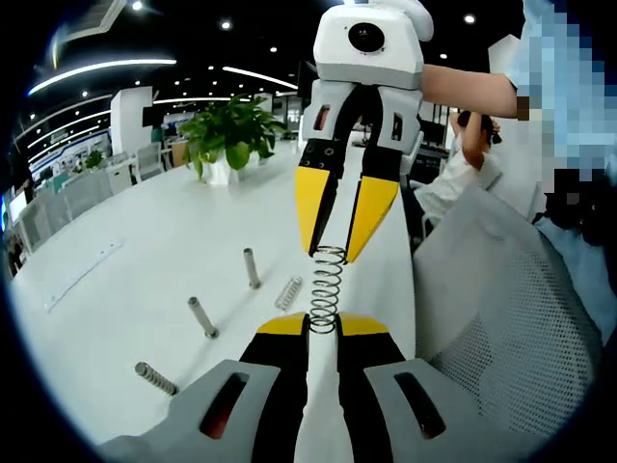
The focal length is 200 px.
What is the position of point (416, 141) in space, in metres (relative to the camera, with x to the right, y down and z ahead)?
(0.063, -0.053, 0.110)

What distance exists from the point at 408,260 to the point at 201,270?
331 millimetres

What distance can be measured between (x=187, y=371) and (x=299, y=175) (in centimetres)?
21.4

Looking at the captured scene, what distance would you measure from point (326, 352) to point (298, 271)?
131mm

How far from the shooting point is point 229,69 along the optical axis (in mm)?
3781

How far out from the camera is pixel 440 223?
0.952ft

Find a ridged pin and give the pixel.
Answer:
(154, 377)

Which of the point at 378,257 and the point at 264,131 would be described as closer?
the point at 378,257

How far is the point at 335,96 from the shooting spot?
0.418 feet

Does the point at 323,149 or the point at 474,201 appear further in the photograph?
the point at 474,201

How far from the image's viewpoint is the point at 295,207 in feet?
1.575

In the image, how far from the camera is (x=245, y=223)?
0.406 m

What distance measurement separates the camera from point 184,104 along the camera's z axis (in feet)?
13.913

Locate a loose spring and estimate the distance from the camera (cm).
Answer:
(287, 291), 24.2 cm

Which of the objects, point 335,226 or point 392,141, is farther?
point 335,226

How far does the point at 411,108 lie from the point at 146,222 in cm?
58.4

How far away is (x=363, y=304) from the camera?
9.25 inches

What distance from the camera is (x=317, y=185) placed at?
11.3 cm

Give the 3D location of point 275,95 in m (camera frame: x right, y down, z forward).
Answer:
(-1.223, -3.843, 5.108)
